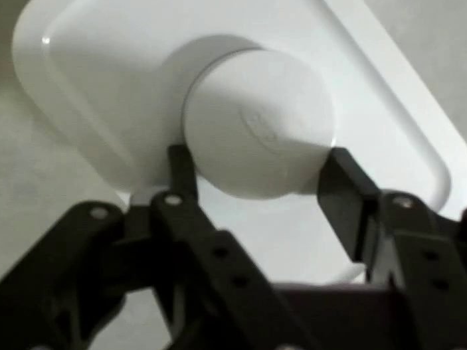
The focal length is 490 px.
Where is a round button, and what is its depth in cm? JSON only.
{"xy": [260, 115], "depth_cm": 16.3}
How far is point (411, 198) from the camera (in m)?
0.127
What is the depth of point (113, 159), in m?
0.173
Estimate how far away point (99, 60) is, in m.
0.165
